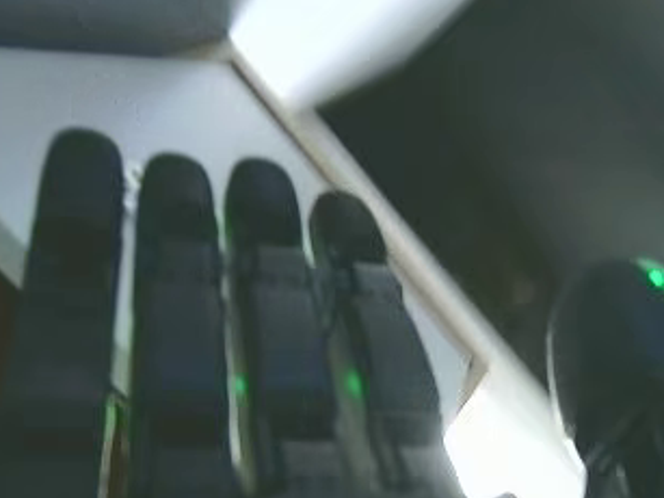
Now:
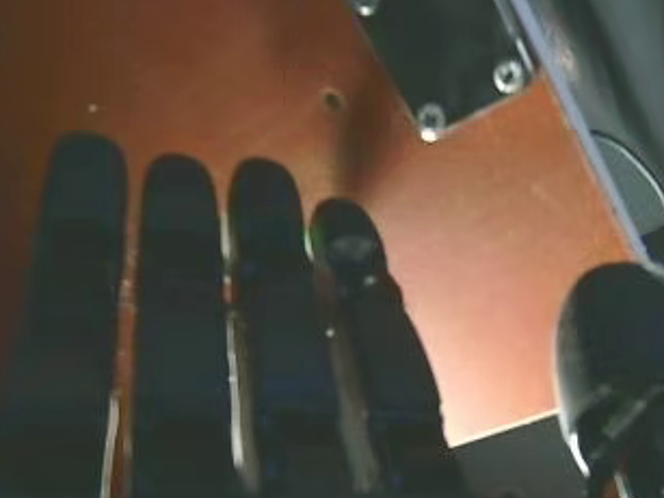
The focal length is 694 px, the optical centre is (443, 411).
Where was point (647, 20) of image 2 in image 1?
out of view
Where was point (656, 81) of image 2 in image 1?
out of view
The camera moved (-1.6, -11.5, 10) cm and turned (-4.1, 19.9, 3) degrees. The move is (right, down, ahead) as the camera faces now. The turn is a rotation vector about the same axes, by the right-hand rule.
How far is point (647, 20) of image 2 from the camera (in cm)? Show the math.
Same point in image 1: out of view, so can't triangulate
Estimated depth ~ 72.1 cm
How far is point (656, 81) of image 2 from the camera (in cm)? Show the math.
Same point in image 1: out of view, so can't triangulate
Estimated depth ~ 75.4 cm
